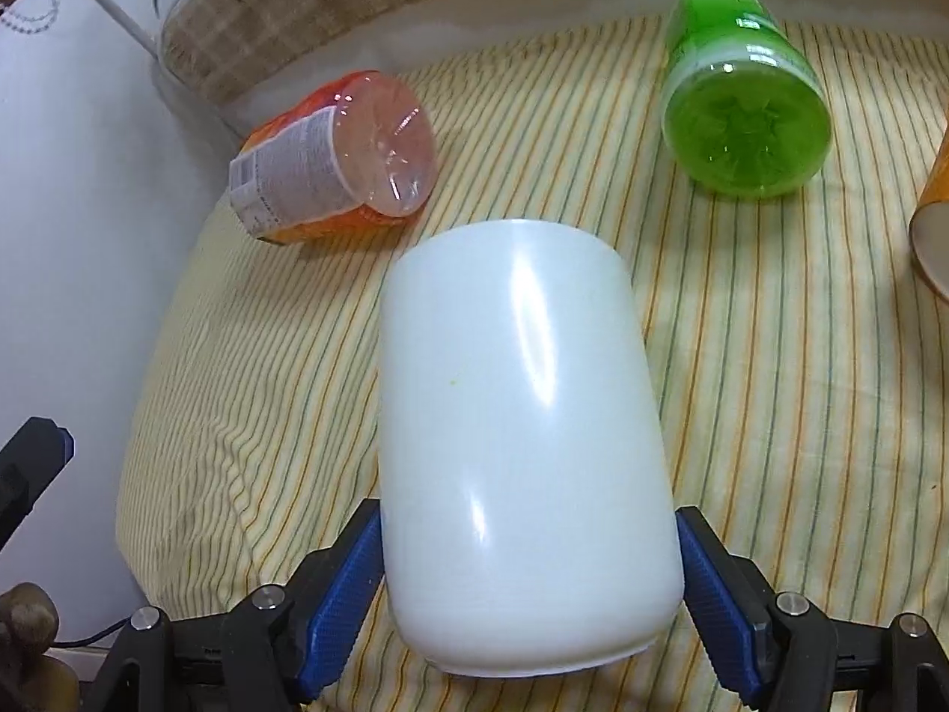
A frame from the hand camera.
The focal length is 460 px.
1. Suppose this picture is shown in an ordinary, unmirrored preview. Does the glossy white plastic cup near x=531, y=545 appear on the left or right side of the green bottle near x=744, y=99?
left
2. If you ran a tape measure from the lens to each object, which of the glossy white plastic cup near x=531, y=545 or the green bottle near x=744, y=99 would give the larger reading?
the green bottle
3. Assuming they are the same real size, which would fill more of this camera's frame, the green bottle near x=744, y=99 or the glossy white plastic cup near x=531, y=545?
the glossy white plastic cup
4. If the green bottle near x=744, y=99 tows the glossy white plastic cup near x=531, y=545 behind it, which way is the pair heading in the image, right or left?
right
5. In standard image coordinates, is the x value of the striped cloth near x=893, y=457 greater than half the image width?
yes
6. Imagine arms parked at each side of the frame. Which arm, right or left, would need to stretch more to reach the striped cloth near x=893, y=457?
left
